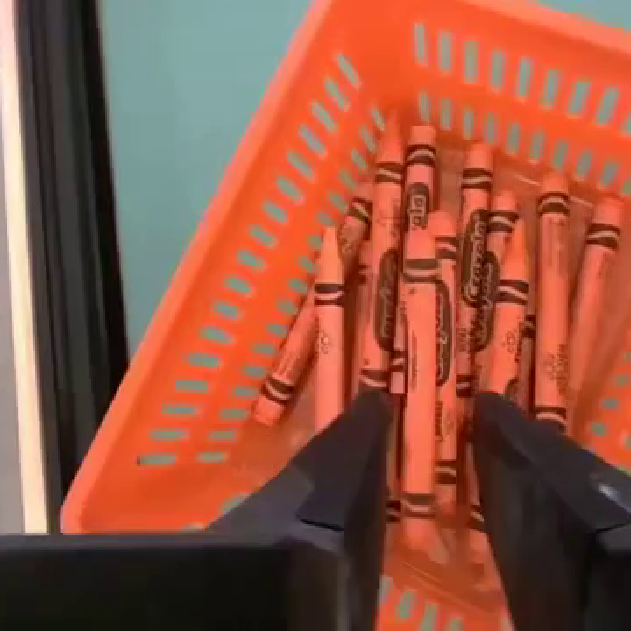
Which lateral direction should the end effector move to get clear of the orange bin at x=537, y=93?
=> left
As seen in the frame, should the orange bin at x=537, y=93 be carried up or down to reach the orange-red crayon at x=603, y=233?
=> down
Does the orange-red crayon at x=603, y=233 lie to the right of the claw here? Reply YES or NO.
=> YES
Is it true that advancing the gripper 100 mm would make its fingertips overshoot the orange bin at x=537, y=93? Reply YES or NO.
=> YES
